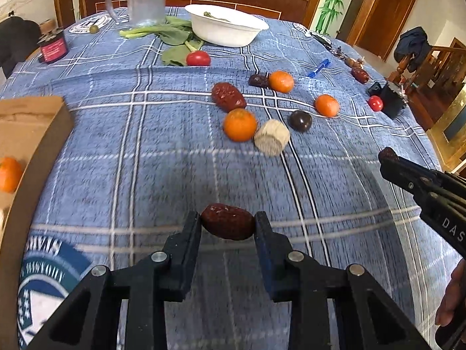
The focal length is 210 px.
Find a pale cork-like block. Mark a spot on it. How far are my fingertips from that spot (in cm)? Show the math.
Where the fingertips would meet: at (227, 216), depth: about 13.1 cm
Pale cork-like block: at (272, 137), depth: about 17.7 cm
Forward = object depth - fingertip depth = 17.7 - 13.1 = 4.6 cm
Right of the fingertips: about 4.0 cm
Down from the fingertips: about -5.7 cm
Straight-line distance = sqrt(forward^2 + right^2 + down^2) = sqrt(4.6^2 + 4.0^2 + (-5.7)^2) = 8.3 cm
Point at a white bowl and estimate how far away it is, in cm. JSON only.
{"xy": [225, 27], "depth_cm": 26.8}
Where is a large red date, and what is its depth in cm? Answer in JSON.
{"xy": [228, 96], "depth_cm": 20.8}
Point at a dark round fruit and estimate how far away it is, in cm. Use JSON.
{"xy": [300, 121], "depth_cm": 21.5}
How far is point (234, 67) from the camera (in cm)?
28.1
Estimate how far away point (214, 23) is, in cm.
26.4
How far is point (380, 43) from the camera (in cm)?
307.0
